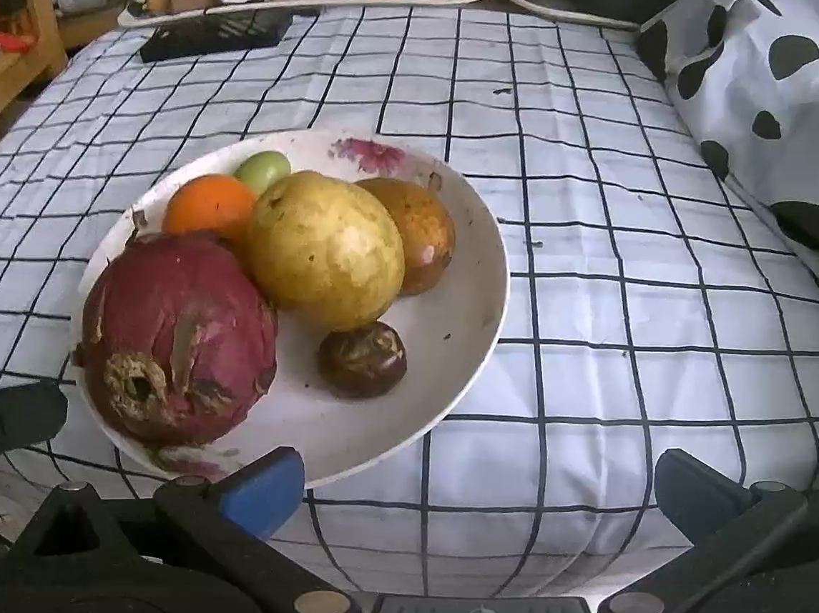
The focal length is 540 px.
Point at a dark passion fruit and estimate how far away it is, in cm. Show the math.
Location: (363, 359)
Edge pixels: (321, 374), (406, 351)
Size in the image = √((406 - 321)² + (374 - 351)²) = 88 px
Real size ≈ 3.5 cm
Depth = focal length · real size / size in the image = 540 · 3.5 / 88 = 21.5 cm
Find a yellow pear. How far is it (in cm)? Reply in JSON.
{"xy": [327, 248], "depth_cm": 16.8}
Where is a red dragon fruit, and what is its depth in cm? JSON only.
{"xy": [179, 333], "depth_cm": 14.6}
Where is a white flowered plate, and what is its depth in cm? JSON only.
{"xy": [466, 283], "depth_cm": 23.7}
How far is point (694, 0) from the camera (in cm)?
38.4
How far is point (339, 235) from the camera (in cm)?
17.0
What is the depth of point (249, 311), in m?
0.165
